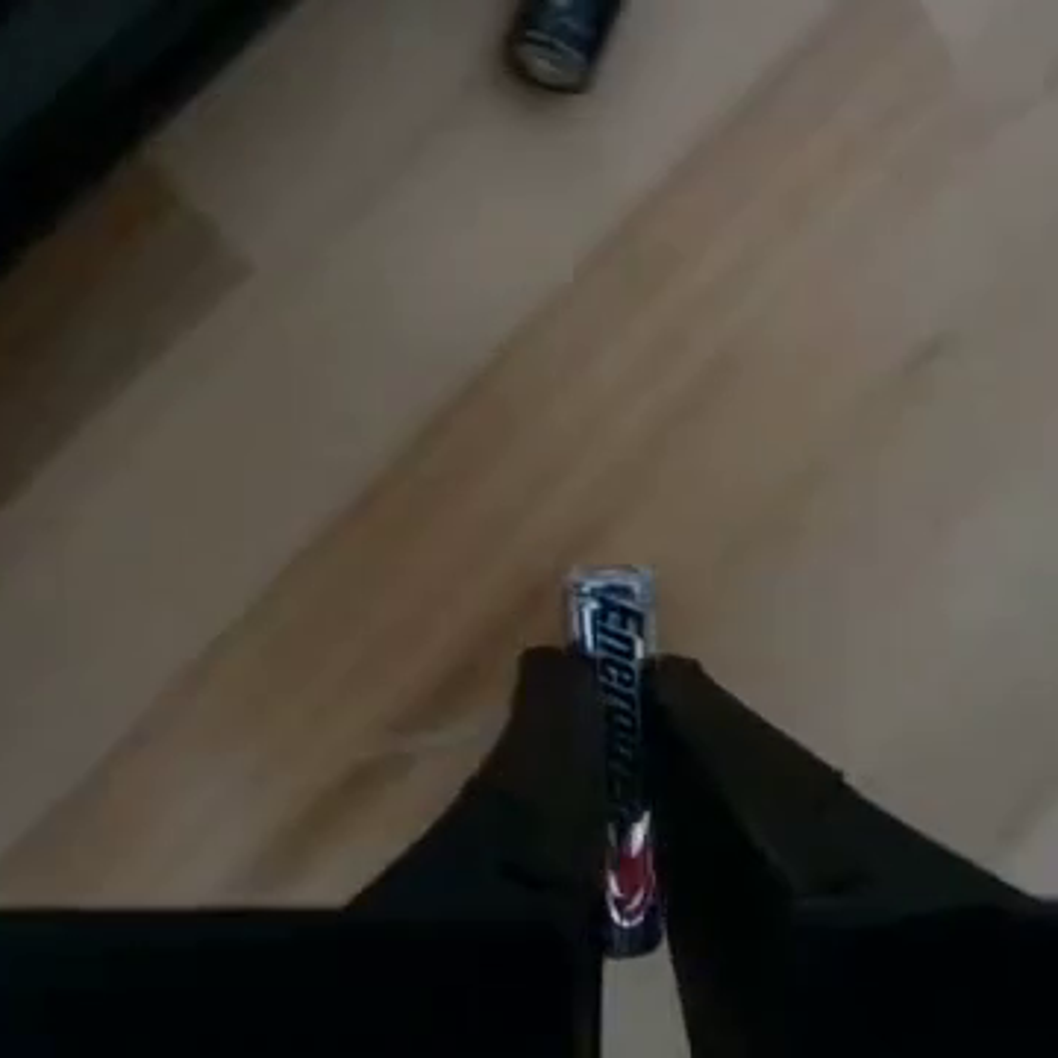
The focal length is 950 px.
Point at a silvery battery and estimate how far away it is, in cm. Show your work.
Pixel: (606, 592)
Opposite edges: (610, 568), (617, 956)
Apparent size = √((617 - 610)² + (956 - 568)²) = 388 px
Physical size ≈ 3.9 cm
Depth = focal length · physical size / apparent size = 950 · 3.9 / 388 = 9.5 cm
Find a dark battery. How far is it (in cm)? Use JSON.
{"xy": [562, 72], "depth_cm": 8.4}
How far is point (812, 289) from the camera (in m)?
0.091
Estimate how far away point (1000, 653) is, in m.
0.100
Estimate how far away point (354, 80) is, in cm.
8.1
